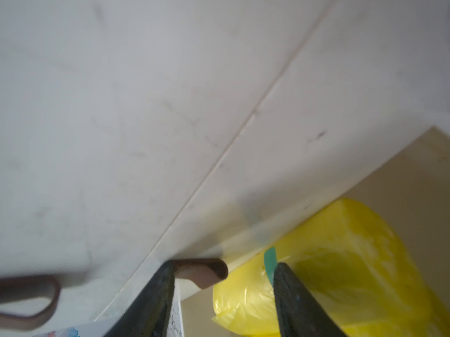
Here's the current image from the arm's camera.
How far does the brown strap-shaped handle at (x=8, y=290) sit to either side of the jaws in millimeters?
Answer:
66 mm left.
